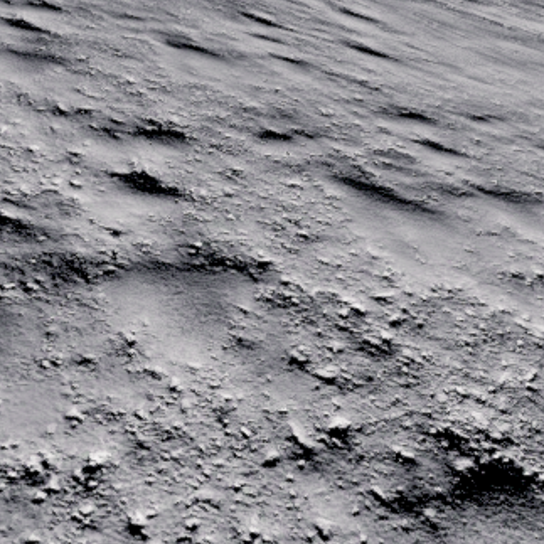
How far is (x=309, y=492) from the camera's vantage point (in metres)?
2.86

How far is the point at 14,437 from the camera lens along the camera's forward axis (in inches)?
105

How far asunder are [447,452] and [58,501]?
207cm

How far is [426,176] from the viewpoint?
6.18 meters

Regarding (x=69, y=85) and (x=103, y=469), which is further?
(x=69, y=85)

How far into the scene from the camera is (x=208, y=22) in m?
9.11

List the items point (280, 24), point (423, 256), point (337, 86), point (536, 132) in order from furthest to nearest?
point (280, 24), point (536, 132), point (337, 86), point (423, 256)

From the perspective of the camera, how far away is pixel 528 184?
667cm

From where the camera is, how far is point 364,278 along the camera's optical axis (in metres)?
4.32

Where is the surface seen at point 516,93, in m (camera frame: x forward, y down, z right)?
(10.27, -3.50, 4.73)

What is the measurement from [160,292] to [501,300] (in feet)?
9.06

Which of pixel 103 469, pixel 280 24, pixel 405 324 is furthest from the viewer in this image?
pixel 280 24

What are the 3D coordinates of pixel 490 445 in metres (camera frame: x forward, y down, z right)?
(3.37, 0.98, 1.27)

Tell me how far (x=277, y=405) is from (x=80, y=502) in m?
1.15

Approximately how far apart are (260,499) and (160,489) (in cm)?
48

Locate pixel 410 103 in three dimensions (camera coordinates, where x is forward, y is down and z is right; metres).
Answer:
(8.20, -2.65, 2.15)

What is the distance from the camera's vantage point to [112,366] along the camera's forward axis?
10.2ft

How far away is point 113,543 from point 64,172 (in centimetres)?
302

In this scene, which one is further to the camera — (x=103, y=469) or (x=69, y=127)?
(x=69, y=127)

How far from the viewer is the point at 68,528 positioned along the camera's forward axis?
2.43m

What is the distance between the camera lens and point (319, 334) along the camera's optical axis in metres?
3.72

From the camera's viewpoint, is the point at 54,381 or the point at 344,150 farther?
the point at 344,150

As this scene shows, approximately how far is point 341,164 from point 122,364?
3.62 metres
